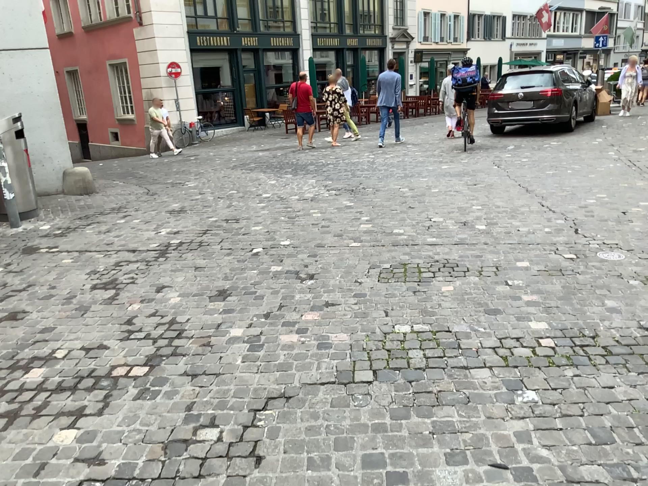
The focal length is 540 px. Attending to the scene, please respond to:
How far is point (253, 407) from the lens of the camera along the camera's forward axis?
2.51m

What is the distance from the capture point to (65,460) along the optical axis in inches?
89.3

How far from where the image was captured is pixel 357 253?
14.8 feet

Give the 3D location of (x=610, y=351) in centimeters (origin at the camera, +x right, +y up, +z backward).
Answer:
(147, -55, -271)

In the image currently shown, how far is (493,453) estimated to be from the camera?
6.83ft

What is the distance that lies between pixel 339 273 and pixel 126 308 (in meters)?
1.55

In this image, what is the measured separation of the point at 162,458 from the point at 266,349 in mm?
930

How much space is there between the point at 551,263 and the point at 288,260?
2.03m

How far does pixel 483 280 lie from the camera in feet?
12.3

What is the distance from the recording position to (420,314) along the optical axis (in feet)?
10.9

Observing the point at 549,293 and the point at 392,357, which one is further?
the point at 549,293

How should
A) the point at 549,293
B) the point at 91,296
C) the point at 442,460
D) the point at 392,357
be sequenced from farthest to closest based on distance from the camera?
1. the point at 91,296
2. the point at 549,293
3. the point at 392,357
4. the point at 442,460

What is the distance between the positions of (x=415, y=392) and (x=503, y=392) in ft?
1.31

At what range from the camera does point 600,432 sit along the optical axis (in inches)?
84.7

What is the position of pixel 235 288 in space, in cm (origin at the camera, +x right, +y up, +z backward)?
(-61, -33, -394)

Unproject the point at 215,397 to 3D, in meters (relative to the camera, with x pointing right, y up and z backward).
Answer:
(-0.50, -0.75, -2.62)

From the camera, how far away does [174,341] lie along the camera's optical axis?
3207 mm

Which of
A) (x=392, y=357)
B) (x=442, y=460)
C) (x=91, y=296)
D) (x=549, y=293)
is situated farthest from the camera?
(x=91, y=296)

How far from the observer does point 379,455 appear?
2119 mm

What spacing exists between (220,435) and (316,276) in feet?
6.16

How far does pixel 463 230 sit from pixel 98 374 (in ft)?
11.0

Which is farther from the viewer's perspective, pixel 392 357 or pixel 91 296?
pixel 91 296
